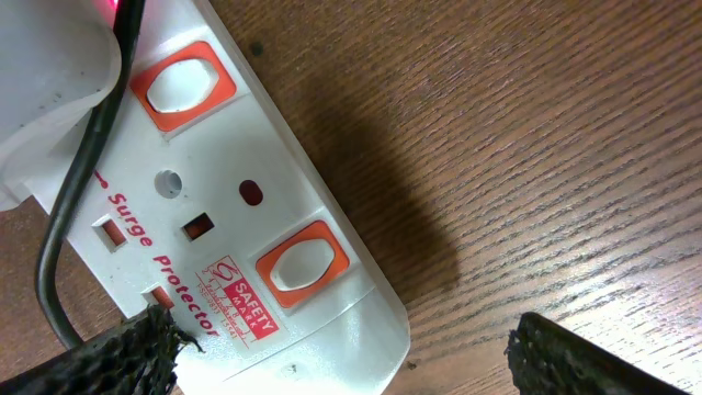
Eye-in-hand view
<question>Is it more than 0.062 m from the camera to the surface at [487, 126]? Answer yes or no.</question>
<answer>yes</answer>
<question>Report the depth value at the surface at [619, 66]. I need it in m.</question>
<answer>about 0.101 m</answer>
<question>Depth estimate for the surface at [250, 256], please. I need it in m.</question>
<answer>about 0.097 m</answer>
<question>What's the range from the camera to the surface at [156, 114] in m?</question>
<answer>about 0.092 m</answer>
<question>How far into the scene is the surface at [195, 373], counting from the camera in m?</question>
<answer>about 0.102 m</answer>
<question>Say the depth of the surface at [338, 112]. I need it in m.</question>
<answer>about 0.109 m</answer>
